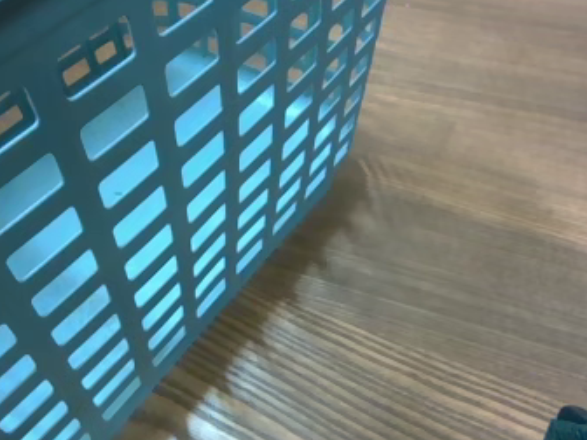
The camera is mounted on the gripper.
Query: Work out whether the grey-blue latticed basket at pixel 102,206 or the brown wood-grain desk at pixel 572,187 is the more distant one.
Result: brown wood-grain desk
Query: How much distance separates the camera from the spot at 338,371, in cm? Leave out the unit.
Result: 34.7
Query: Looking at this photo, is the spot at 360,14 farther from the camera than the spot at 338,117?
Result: nope
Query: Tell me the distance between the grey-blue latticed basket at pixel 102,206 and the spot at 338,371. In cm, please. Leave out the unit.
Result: 21.1
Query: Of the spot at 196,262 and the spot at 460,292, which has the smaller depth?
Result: spot at 196,262
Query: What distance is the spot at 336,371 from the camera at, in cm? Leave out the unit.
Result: 34.7
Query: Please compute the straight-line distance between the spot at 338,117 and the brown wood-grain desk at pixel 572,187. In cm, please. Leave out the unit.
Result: 21.1
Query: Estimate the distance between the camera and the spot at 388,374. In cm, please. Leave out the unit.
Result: 34.5
